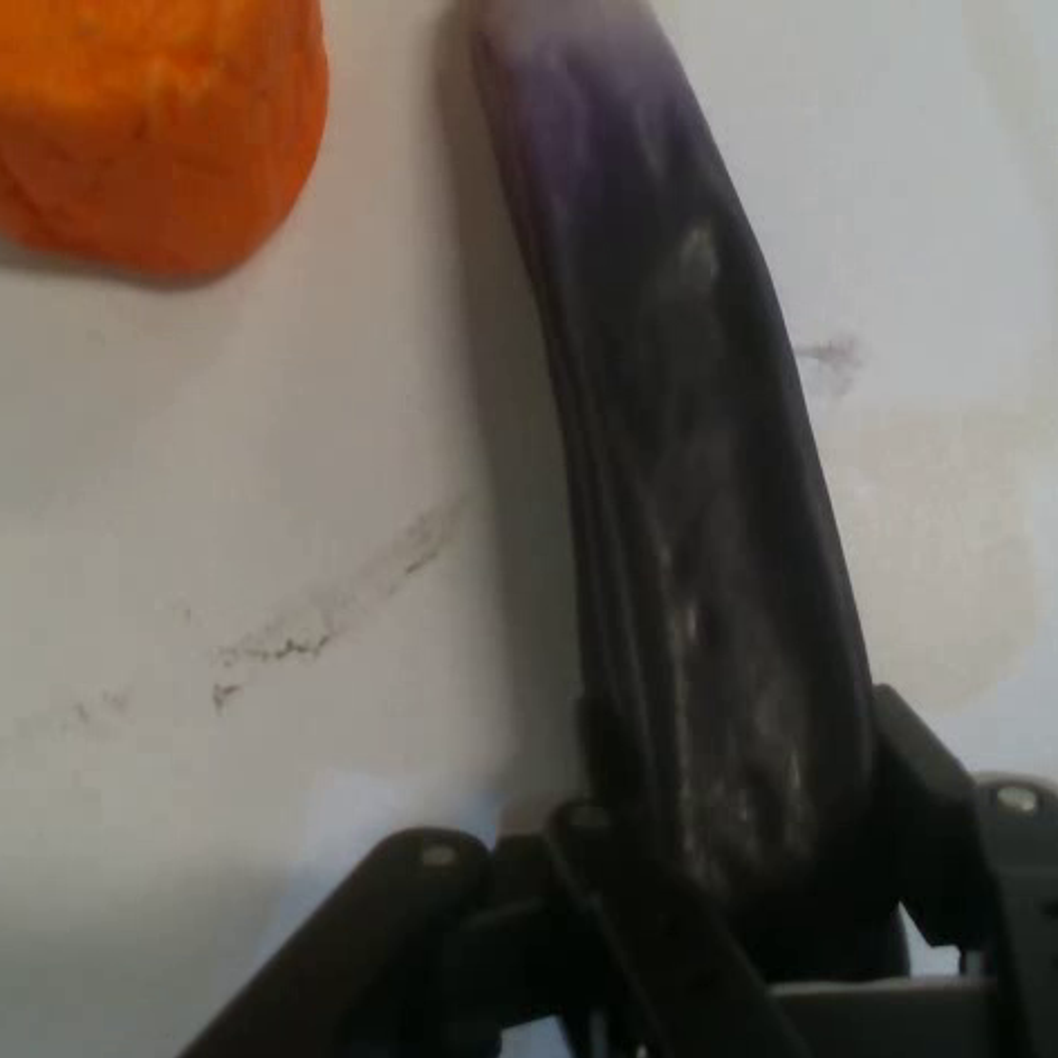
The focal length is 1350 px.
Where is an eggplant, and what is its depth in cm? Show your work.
Location: (722, 644)
Edge pixels: (569, 464), (808, 426)
Apparent size = √((808 - 569)² + (464 - 426)²) = 242 px
Real size ≈ 3.2 cm
Depth = focal length × real size / apparent size = 1350 × 3.2 / 242 = 17.9 cm
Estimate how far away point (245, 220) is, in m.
0.207
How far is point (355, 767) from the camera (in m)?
0.210
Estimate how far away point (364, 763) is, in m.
0.210
